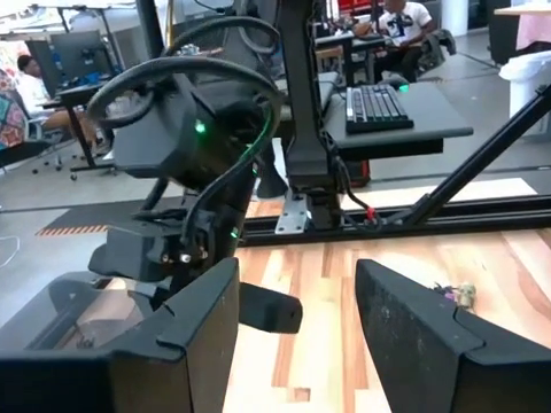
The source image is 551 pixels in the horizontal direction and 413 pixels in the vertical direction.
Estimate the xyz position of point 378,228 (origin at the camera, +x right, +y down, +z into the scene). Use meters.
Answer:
(0.161, 0.035, 0.589)

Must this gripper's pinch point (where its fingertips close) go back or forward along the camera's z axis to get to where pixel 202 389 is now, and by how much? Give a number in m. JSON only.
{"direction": "back", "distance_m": 0.043}

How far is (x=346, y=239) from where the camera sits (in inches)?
23.99

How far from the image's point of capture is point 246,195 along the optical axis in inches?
12.28

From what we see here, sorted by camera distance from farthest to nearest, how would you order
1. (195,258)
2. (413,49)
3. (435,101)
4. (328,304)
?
(413,49)
(435,101)
(328,304)
(195,258)

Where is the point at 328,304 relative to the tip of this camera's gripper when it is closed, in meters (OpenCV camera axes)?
(0.062, 0.107, 0.374)

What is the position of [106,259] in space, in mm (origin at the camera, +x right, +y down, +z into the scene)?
(-122, 38, 263)

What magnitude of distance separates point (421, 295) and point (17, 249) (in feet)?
11.285

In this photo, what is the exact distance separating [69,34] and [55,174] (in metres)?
1.773

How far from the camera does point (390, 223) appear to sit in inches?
23.16

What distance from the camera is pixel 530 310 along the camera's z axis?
1.368 feet

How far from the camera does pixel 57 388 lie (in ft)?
0.114

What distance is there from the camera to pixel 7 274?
2474 mm

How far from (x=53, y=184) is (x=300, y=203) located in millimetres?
4382

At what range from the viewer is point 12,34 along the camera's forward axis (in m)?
4.828

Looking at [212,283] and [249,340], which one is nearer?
[212,283]

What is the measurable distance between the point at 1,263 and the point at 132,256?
310.5cm

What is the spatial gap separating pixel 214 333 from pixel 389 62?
13.238 ft

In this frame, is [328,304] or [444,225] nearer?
[328,304]

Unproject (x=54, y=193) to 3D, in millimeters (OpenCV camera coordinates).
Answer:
(-2368, -142, 3895)

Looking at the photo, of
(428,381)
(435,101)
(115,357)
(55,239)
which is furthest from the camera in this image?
(55,239)

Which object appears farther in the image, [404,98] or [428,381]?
[404,98]

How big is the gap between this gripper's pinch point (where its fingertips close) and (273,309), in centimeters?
14.5

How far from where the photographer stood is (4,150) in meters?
4.956

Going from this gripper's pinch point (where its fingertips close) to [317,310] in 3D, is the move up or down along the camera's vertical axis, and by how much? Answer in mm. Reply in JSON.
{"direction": "down", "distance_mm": 113}

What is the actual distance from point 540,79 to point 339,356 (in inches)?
124.97

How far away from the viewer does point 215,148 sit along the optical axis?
27.0cm
